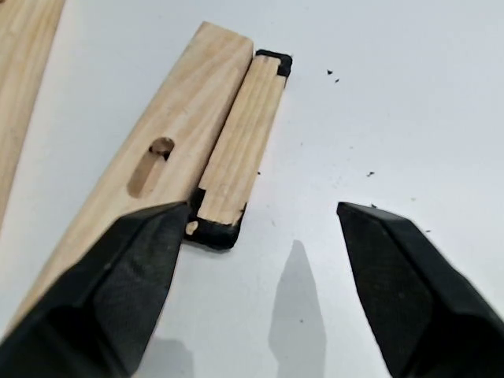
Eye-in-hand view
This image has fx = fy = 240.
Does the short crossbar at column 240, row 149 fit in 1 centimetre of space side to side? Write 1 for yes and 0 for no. 0
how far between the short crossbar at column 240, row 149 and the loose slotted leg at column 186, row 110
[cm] Estimated: 3.4 centimetres.
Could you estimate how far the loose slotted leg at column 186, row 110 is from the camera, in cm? That's 12.3 centimetres.
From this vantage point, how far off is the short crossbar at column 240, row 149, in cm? Close to 12.4 centimetres.
